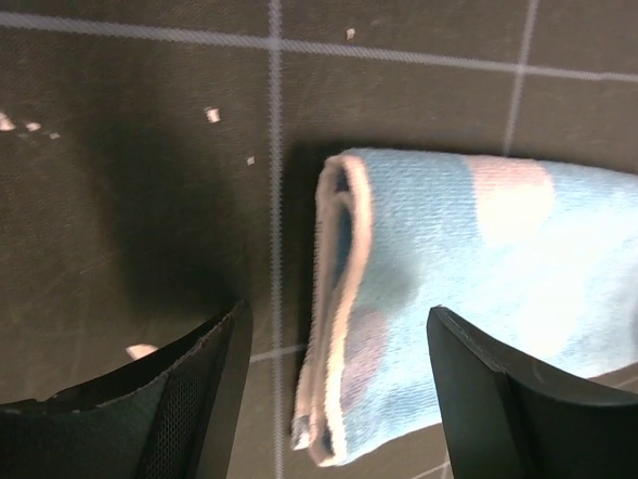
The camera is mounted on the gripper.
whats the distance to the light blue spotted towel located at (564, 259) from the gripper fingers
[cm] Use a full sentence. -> The light blue spotted towel located at (564, 259) is located 11.8 cm from the end effector's fingertips.
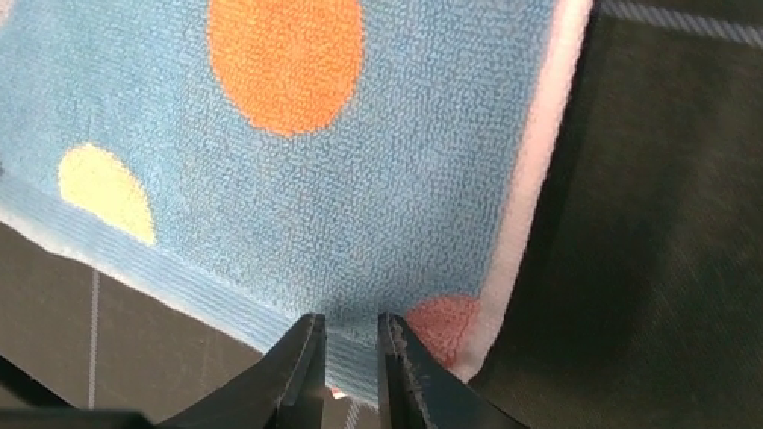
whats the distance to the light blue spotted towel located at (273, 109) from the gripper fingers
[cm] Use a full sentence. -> The light blue spotted towel located at (273, 109) is located 5.8 cm from the end effector's fingertips.
